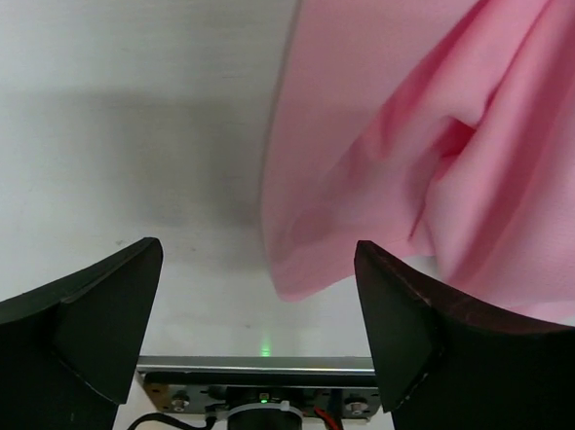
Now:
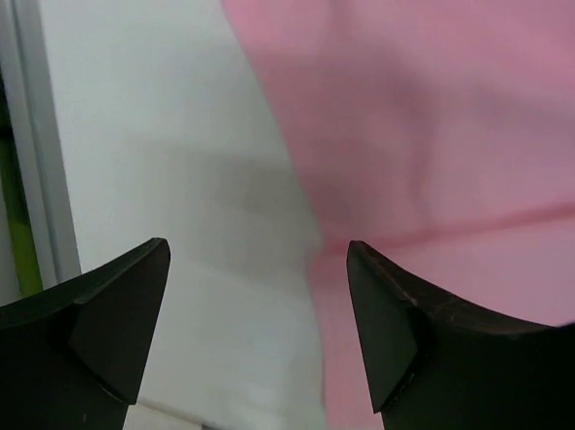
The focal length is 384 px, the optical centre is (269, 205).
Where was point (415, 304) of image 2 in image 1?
on the gripper
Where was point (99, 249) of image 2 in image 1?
out of view
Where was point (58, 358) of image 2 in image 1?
on the gripper
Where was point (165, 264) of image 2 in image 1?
on the gripper
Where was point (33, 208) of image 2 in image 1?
out of view
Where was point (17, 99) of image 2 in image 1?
out of view
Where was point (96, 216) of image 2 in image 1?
out of view
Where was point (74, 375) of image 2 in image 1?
on the gripper
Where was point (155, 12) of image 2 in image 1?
out of view
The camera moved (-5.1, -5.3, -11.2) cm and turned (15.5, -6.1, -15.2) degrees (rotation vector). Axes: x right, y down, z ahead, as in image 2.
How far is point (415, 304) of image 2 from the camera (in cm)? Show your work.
Match in image 1: it moves with the camera, so can't triangulate
Estimated depth ≈ 8.4 cm
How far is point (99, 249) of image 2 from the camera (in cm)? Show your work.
Match in image 1: out of view, so can't triangulate
Estimated depth ≈ 31.0 cm
